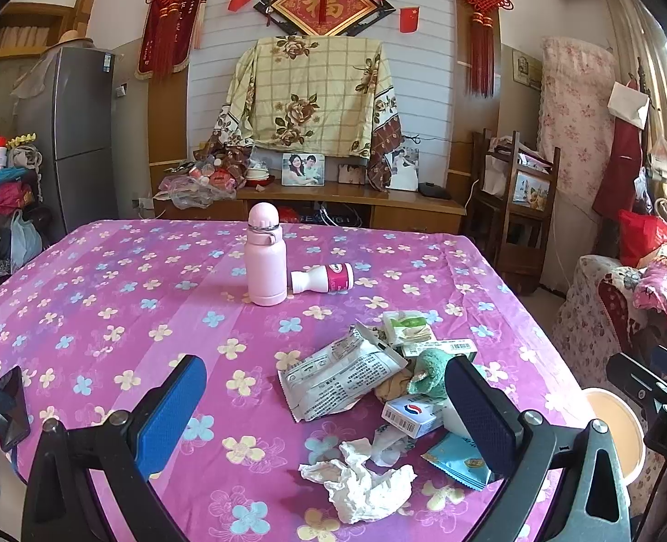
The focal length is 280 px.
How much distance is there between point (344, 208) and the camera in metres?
1.643

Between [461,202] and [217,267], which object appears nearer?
[217,267]

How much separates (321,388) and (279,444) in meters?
0.078

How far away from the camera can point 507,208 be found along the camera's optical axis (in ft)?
4.200

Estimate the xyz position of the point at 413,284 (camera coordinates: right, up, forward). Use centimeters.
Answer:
(16.6, -2.8, 56.8)

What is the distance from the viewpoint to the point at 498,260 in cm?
135.0

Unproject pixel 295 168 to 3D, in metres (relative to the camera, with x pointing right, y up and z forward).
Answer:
(-0.224, 0.609, 1.578)

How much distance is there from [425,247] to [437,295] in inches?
10.07

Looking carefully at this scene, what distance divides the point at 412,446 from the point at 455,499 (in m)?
0.079

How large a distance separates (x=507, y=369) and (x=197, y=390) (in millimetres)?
420

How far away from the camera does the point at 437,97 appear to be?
1469mm

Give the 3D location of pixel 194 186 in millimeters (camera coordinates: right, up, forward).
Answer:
(-747, 461, 1339)

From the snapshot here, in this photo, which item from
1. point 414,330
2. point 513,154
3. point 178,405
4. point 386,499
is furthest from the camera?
point 513,154

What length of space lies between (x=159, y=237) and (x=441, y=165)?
166.5 cm

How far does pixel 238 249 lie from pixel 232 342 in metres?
0.343

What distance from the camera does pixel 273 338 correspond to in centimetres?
39.8

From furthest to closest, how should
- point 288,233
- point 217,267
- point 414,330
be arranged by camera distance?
point 288,233 → point 217,267 → point 414,330

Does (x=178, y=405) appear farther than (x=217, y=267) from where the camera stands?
No

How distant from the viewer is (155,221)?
2.783 ft

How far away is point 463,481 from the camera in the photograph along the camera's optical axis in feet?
0.571

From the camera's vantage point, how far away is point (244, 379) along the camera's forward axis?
0.322 meters

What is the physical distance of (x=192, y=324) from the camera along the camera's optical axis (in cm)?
40.5

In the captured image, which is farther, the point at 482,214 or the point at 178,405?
the point at 482,214
